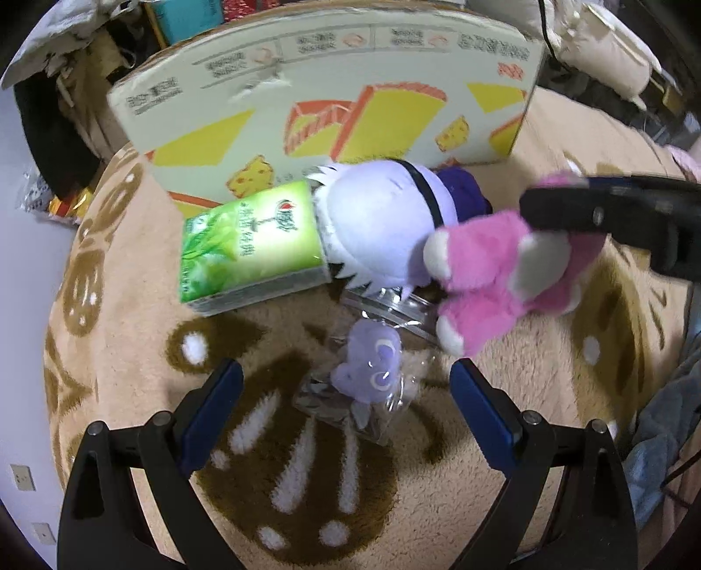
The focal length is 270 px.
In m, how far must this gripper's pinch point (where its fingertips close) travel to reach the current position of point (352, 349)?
0.006

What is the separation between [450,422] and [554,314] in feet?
0.267

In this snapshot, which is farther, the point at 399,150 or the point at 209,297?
the point at 399,150

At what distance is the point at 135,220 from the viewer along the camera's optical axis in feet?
0.598

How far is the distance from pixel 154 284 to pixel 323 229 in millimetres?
125

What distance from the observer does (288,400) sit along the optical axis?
0.122 metres

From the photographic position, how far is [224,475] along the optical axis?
0.350 ft

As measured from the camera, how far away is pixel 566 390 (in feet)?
0.390

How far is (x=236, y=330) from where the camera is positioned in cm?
13.5

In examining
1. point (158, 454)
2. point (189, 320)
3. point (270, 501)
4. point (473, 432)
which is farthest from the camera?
point (189, 320)

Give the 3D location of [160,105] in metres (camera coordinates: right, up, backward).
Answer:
(-0.082, 0.079, -0.077)

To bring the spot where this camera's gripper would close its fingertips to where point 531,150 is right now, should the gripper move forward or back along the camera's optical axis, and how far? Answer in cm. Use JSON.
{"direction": "forward", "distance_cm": 6.3}

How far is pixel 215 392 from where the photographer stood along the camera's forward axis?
83 millimetres

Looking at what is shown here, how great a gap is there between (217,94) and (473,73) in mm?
131

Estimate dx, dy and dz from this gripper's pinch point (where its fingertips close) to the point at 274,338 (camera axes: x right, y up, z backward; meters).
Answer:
(-0.036, 0.008, -0.002)

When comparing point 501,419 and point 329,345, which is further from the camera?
point 329,345

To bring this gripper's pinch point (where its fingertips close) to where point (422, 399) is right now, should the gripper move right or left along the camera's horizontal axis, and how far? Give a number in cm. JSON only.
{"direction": "right", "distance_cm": 3.9}

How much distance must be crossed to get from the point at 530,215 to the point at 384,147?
9.1 cm

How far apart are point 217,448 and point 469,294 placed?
146mm

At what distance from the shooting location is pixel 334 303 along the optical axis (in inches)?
5.46

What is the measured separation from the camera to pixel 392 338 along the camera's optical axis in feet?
0.409

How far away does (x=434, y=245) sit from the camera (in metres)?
0.097

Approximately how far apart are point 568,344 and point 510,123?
0.157 metres

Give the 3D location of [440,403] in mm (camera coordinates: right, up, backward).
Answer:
(48, -60, -124)

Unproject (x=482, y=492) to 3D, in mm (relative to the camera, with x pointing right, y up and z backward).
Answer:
(74, -113, -102)

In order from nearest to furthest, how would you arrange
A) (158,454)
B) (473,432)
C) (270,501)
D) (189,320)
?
(158,454), (473,432), (270,501), (189,320)

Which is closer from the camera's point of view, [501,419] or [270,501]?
[501,419]
